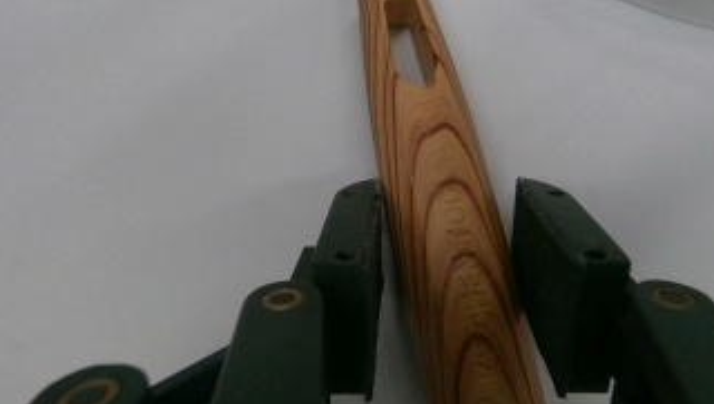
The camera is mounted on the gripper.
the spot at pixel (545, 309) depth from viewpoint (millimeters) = 77
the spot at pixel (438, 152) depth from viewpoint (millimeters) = 87
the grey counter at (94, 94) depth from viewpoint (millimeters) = 121
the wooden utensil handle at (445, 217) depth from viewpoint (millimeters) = 84
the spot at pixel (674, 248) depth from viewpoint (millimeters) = 102
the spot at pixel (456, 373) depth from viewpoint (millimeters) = 79
